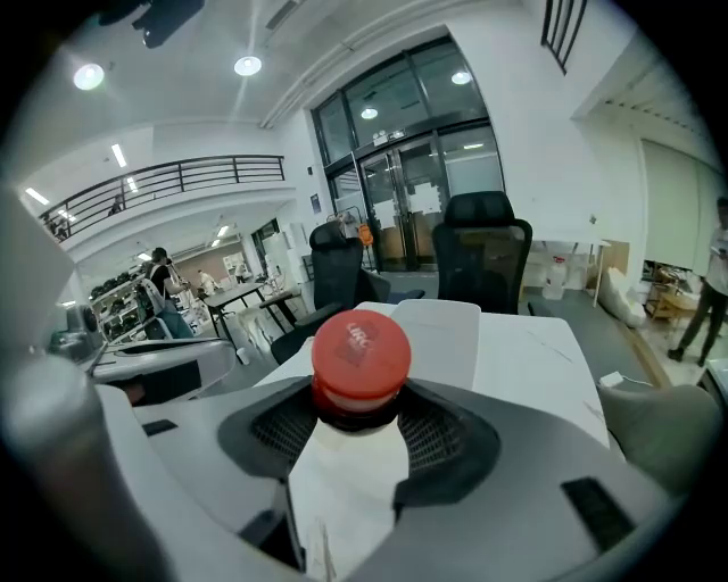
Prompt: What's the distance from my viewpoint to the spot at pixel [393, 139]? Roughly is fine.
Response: around 246cm

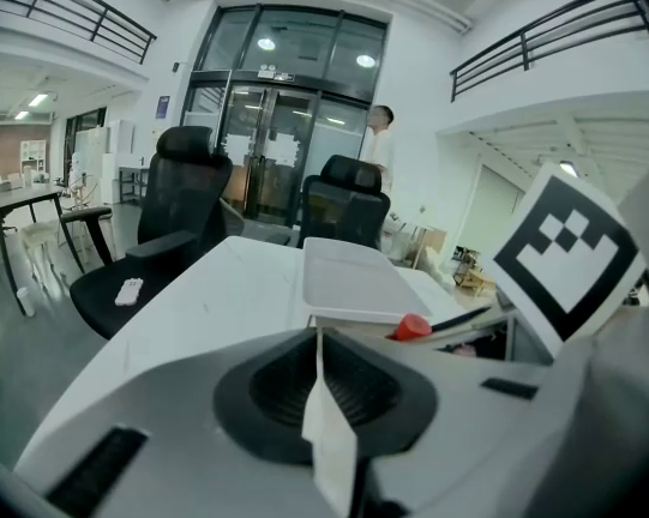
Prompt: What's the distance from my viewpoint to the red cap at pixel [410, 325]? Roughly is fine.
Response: around 15cm

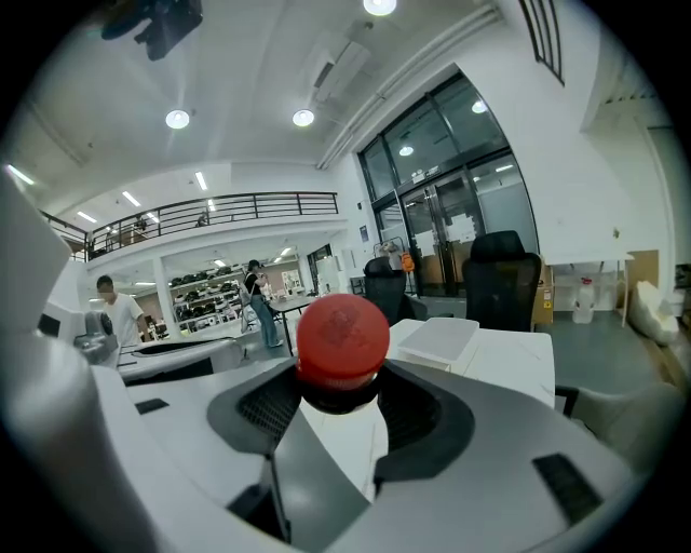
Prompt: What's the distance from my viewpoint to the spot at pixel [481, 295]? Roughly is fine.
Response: around 87cm

